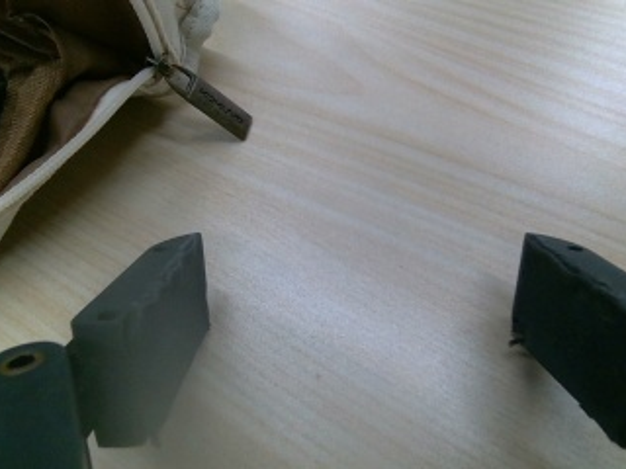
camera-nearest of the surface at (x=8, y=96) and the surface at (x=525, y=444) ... the surface at (x=525, y=444)
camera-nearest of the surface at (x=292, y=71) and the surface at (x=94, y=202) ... the surface at (x=94, y=202)
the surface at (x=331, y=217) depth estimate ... 12 centimeters
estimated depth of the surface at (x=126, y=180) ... 13 centimeters
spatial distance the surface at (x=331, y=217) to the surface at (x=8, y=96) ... 10 centimeters
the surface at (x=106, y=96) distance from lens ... 11 centimeters
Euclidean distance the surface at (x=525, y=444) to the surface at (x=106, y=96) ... 13 centimeters
